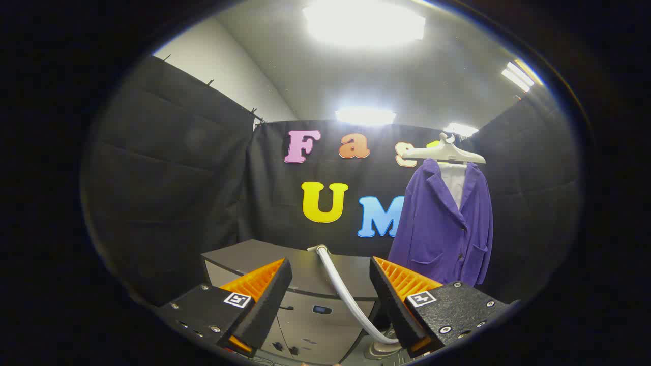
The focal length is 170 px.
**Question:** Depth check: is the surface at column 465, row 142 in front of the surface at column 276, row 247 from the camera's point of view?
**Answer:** nope

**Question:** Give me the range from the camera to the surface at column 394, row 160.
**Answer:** 117.9 cm

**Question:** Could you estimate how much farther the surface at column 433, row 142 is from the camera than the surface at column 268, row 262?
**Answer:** 77.9 cm

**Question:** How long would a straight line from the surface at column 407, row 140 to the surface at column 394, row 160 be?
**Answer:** 27.6 cm

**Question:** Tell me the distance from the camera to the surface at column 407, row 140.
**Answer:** 123.7 cm

